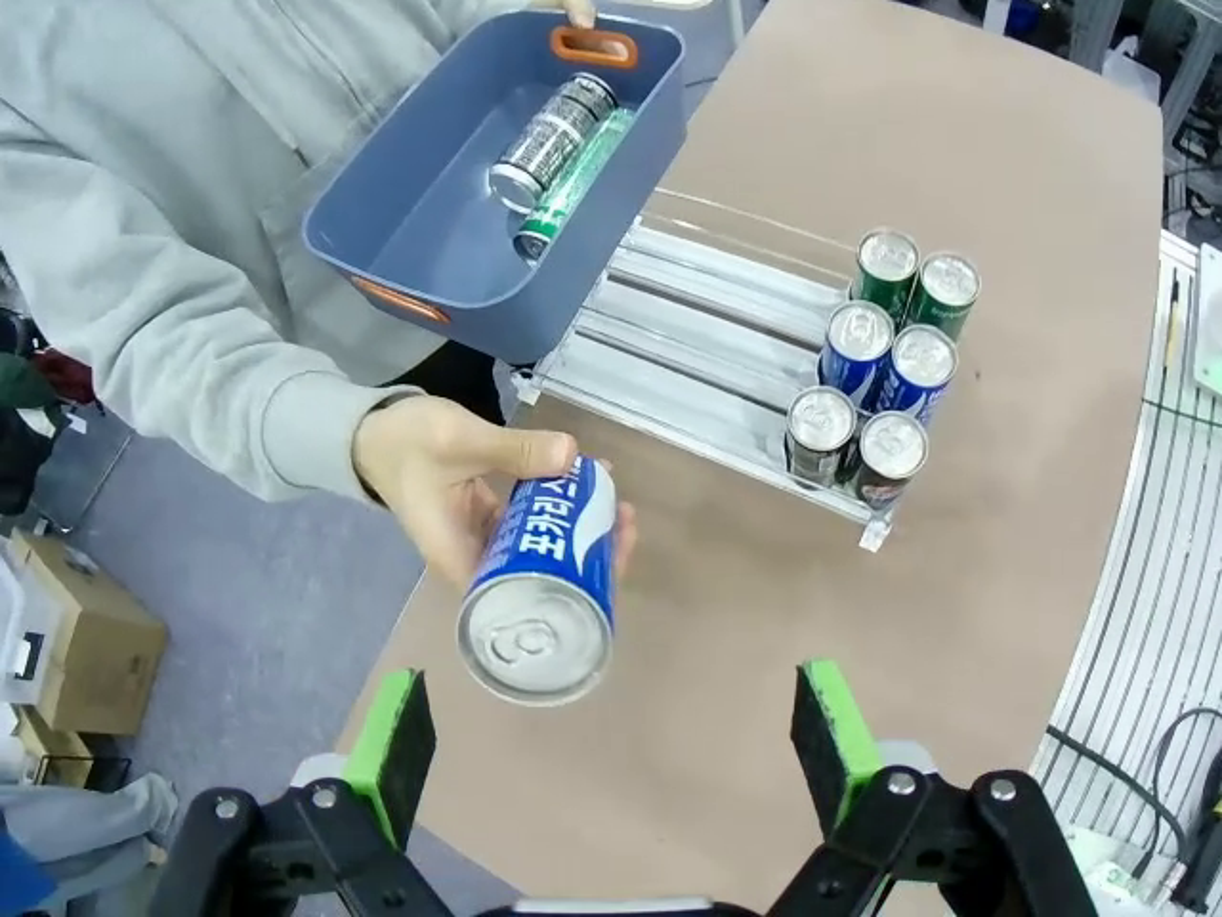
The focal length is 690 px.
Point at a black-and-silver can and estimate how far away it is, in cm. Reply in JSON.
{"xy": [821, 419], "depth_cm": 49.8}
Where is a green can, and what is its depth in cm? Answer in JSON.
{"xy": [948, 281], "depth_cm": 48.9}
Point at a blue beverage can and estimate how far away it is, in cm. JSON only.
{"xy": [860, 329], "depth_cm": 49.4}
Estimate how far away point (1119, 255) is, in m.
0.605
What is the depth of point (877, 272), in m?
0.506
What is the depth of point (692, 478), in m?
0.631
